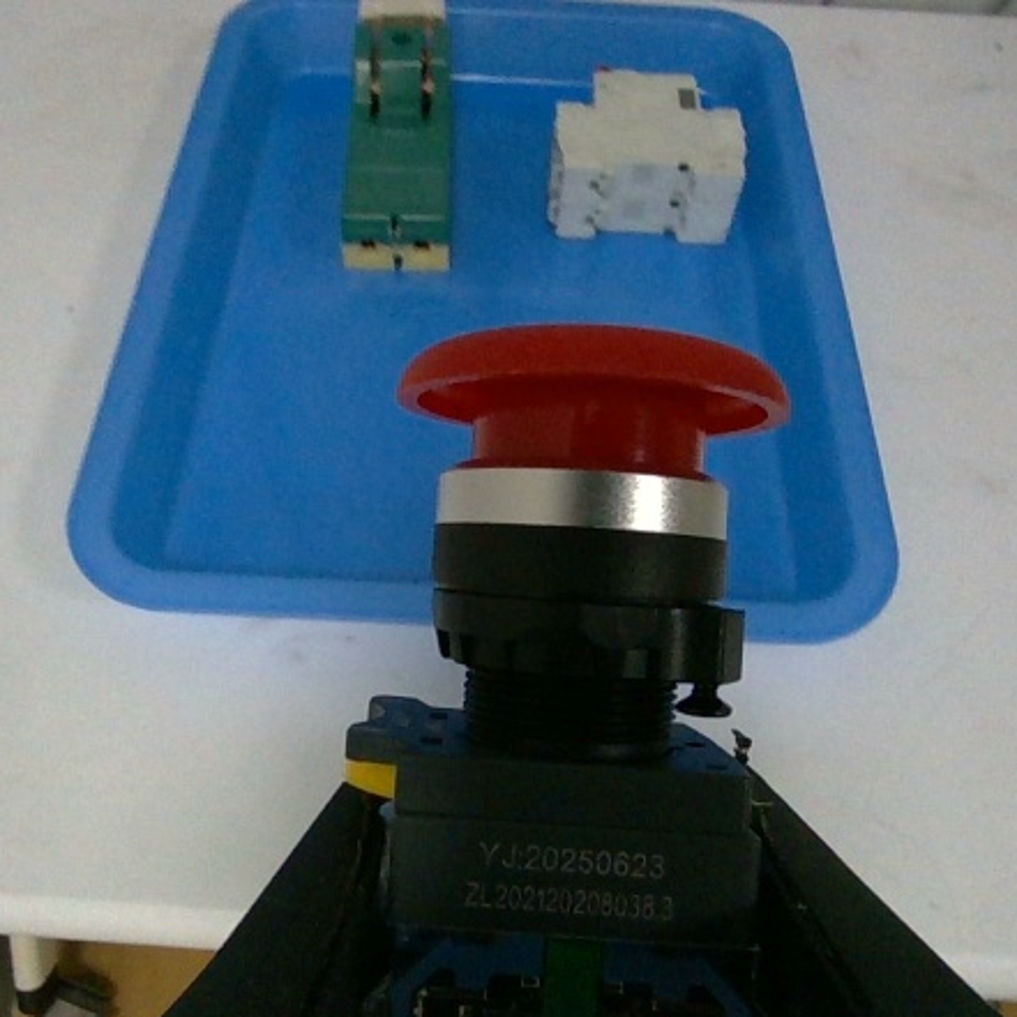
Operator: For a 10 centimetres opening, is the white component @ [649, 162] narrow enough?
Robot: Yes.
Operator: What's the as-the-crow-flies distance from the blue tray @ [259, 478] to the white component @ [649, 162]? Answer in centimetres.
Robot: Approx. 20.2 centimetres.
Operator: How far is the blue tray @ [259, 478] from where the picture was taken? Answer in centimetres.
Robot: Approx. 33.7 centimetres.
